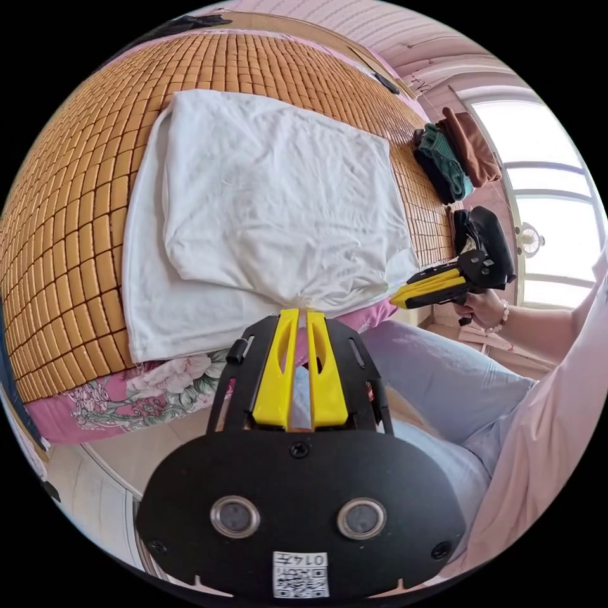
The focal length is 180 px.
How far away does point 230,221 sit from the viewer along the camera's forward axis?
0.178 metres

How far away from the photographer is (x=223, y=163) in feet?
0.525

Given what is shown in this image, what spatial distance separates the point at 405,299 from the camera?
0.674 feet

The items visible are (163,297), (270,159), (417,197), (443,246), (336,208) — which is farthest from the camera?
(443,246)

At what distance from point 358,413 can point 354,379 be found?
0.016 metres

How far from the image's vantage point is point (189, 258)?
0.521ft

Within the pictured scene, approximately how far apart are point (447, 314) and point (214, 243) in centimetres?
213.6

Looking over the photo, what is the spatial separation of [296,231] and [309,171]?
0.354 ft

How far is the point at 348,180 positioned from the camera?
25.9 centimetres

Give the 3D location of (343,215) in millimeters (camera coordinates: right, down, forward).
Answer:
(60, -151, 258)

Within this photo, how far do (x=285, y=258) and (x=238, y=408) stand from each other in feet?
0.613

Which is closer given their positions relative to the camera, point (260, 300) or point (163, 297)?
point (163, 297)

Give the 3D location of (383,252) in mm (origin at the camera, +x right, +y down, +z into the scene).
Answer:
(145, -108, 306)

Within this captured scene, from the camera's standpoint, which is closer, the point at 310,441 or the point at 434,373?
the point at 310,441

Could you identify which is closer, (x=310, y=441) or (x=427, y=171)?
(x=310, y=441)

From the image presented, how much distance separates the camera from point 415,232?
0.386 m

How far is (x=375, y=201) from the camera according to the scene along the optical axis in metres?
0.290

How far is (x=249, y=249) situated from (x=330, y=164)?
208 mm

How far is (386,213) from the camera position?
305 millimetres

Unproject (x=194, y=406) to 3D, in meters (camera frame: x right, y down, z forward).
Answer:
(-0.151, 0.131, 0.195)

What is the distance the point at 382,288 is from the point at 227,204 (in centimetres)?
28.1

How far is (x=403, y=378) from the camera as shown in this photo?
0.375 meters

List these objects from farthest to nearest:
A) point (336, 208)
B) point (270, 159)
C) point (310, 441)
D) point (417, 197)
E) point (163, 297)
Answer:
point (417, 197), point (336, 208), point (270, 159), point (163, 297), point (310, 441)
